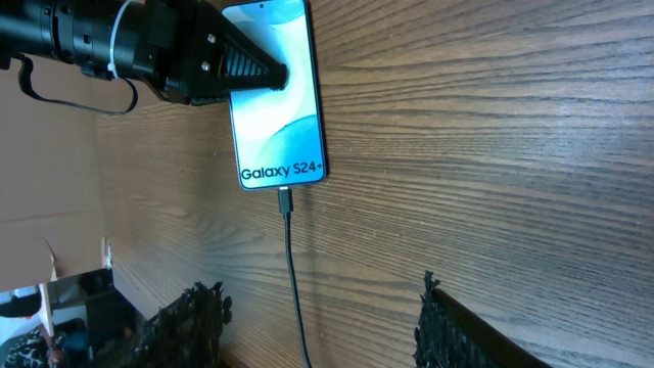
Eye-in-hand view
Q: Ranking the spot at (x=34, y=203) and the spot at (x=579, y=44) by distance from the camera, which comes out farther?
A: The spot at (x=34, y=203).
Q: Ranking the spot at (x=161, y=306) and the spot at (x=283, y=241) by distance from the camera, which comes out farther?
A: The spot at (x=161, y=306).
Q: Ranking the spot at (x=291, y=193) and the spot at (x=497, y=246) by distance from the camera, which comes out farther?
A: The spot at (x=291, y=193).
